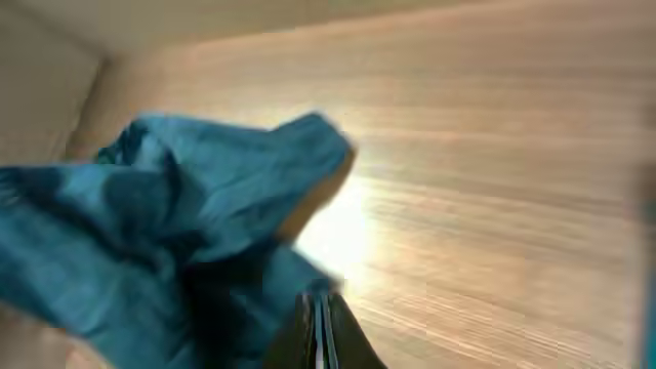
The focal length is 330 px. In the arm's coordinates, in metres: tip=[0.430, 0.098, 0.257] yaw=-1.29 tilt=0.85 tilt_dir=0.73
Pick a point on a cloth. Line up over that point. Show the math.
Cloth: pixel (201, 185)
Going straight down, the gripper lands at: (446, 297)
Gap right in the picture ≈ -0.307 m
Gap up in the picture ≈ 0.144 m
Picture right, in the arm's axes = (cos(yaw), sin(yaw)) = (cos(-1.29), sin(-1.29)) = (0.277, -0.961)
Picture up, in the arm's axes = (-sin(yaw), cos(yaw)) = (0.961, 0.277)
Move = gap right * picture right + gap up * picture up = -0.307 * (0.277, -0.961) + 0.144 * (0.961, 0.277) = (0.053, 0.335) m
Target = tip + move = (0.430, 0.098) + (0.053, 0.335) = (0.483, 0.433) m
Distance to move = sqrt(0.053^2 + 0.335^2) = 0.339 m
Lined up before the move (within 0.02 m)? 0.339 >= 0.02, so no
